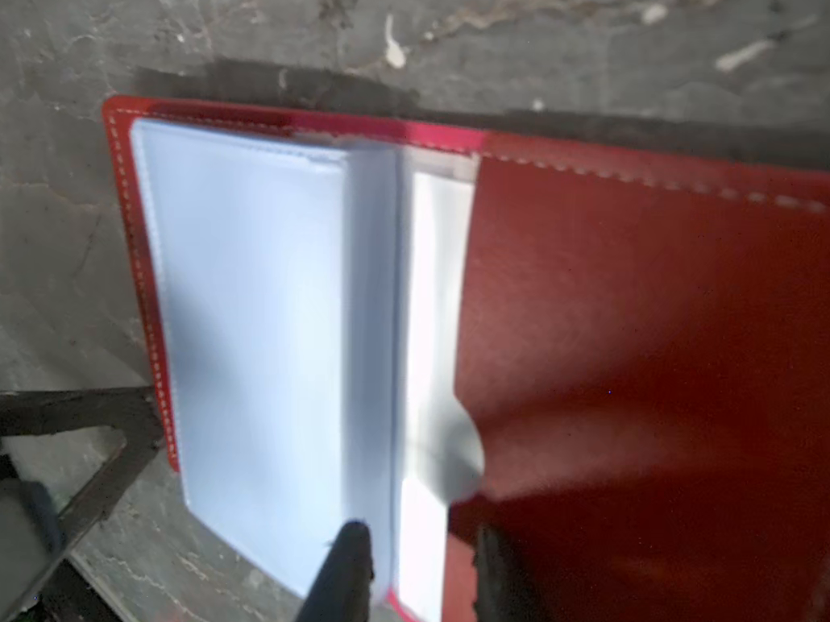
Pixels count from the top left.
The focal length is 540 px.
How far is the red cover at <712, 325> from where the fingertips are? Answer in a sentence. The straight-line distance between the gripper tips and the red cover at <712, 325> is 6.1 centimetres.
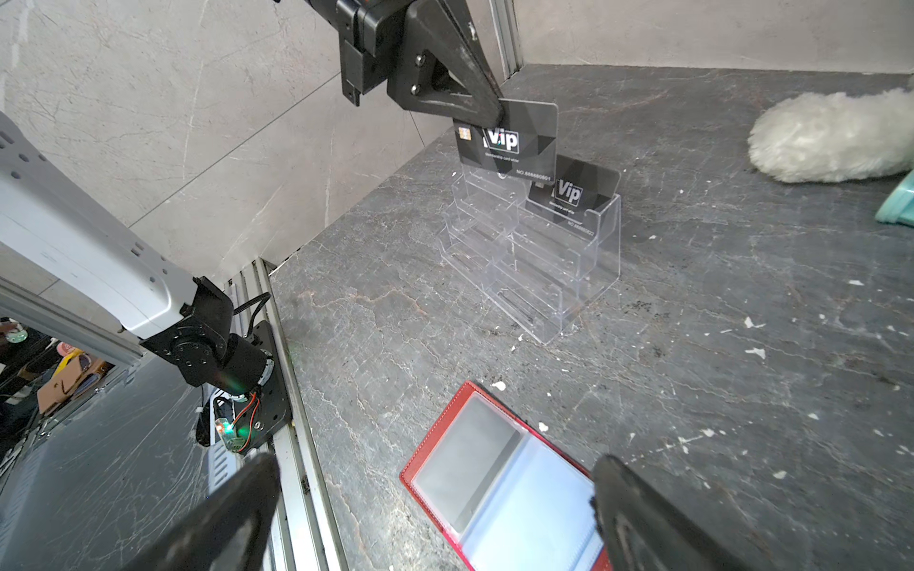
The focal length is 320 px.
How far is the card at <512, 149> from where the fingertips are? Answer in a sentence. The straight-line distance between the gripper tips and the card at <512, 149> is 20.7 centimetres.
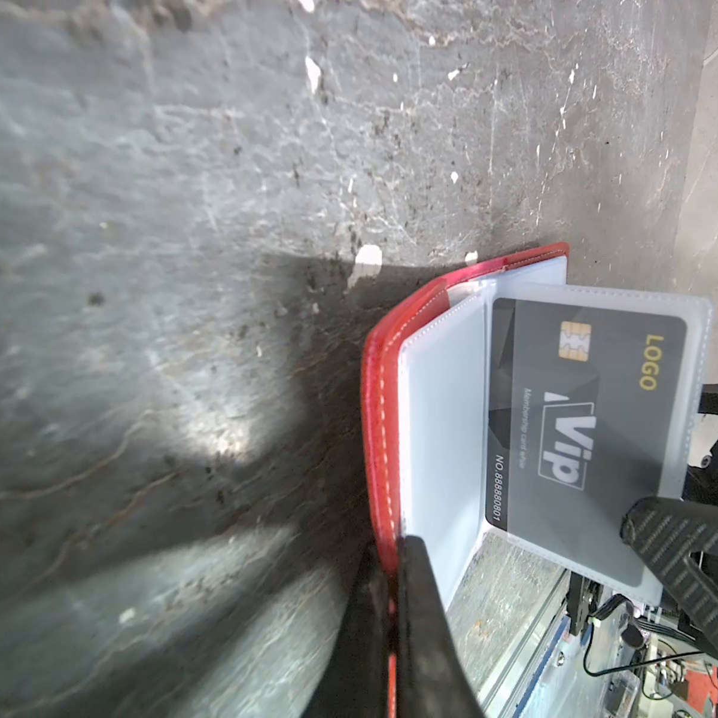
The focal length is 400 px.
How far is the grey credit card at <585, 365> from where the fingertips are? Answer in a sentence. The straight-line distance between the gripper tips and the grey credit card is 7.8 centimetres.
